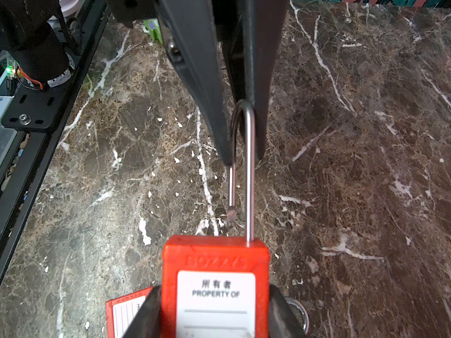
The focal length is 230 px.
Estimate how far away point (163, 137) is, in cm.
32.4
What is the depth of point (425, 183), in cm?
30.7
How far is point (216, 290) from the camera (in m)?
0.08
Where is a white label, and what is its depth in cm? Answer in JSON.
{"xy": [215, 321], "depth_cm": 8.1}
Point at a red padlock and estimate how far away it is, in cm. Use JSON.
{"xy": [215, 278], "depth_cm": 8.2}
